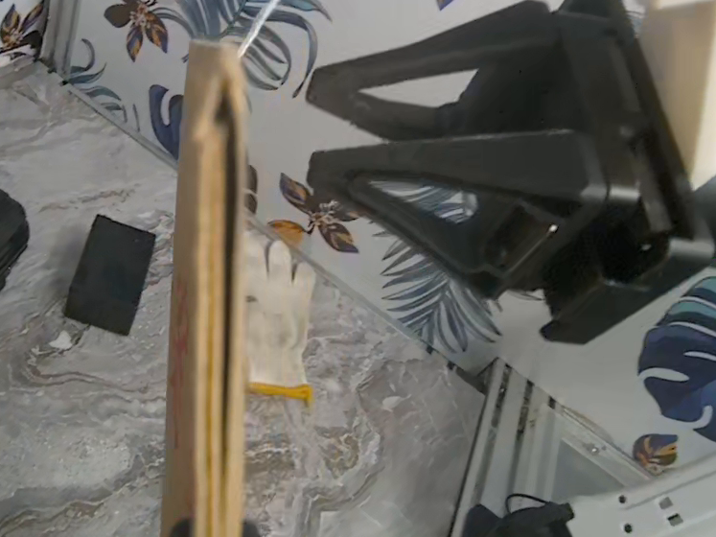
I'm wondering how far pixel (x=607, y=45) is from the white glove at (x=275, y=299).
roughly 0.56 metres
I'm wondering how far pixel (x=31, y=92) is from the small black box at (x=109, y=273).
roughly 0.34 metres
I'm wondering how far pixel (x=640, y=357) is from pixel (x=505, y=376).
roughly 0.15 metres
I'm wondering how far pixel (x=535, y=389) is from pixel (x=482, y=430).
roughly 0.12 metres
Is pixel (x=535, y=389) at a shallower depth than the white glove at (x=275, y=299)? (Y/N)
N
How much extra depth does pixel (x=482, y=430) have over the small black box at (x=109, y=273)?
roughly 0.17 metres
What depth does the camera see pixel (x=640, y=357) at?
roughly 0.80 metres
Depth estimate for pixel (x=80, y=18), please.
roughly 0.85 metres
